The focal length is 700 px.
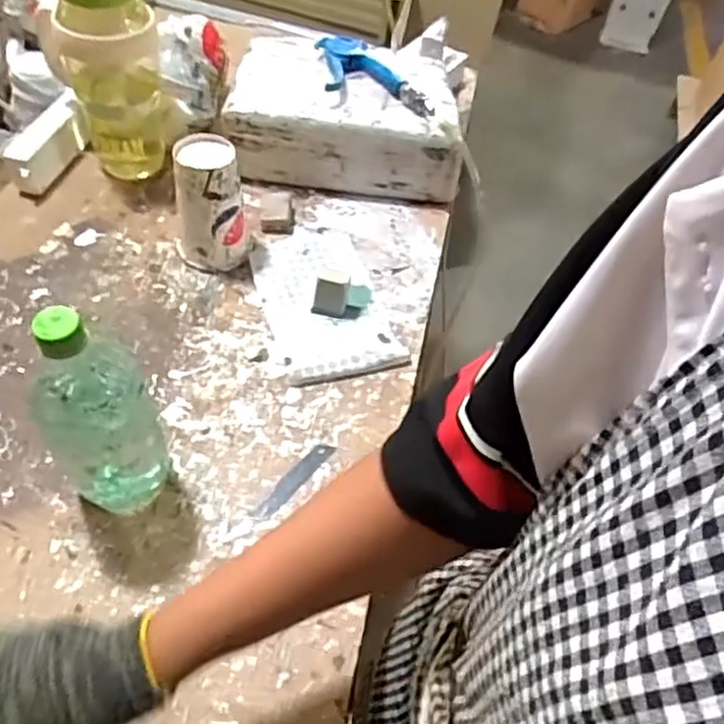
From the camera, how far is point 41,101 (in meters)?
0.95

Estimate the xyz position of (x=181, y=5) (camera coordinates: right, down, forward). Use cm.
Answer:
(-32.6, -64.7, 129.3)

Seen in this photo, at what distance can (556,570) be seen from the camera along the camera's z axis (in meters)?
0.25

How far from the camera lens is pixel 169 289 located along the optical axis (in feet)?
2.58

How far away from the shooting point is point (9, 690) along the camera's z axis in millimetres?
366

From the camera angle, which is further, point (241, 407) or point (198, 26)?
point (198, 26)

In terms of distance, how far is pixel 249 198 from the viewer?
0.92 meters

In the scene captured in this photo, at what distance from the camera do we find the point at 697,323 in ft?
0.75

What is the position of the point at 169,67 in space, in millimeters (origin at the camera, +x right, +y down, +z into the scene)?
(-248, -380, 917)

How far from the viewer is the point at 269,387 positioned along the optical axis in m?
0.70

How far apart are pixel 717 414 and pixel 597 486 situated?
0.06 meters

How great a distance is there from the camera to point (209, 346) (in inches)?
28.87

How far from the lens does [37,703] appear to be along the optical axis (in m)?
0.36

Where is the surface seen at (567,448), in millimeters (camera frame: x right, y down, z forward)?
(90, 38, 298)

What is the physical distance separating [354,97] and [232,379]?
410mm

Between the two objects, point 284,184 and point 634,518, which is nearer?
point 634,518

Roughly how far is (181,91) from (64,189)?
196 mm

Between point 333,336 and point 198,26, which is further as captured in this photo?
point 198,26

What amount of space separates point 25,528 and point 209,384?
0.21m

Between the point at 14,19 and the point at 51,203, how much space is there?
0.33 meters

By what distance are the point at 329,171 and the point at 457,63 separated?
1.161 feet

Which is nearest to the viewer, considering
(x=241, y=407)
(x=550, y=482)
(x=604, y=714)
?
(x=604, y=714)

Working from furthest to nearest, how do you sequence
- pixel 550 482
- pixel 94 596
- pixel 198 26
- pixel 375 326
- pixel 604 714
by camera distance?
pixel 198 26
pixel 375 326
pixel 94 596
pixel 550 482
pixel 604 714
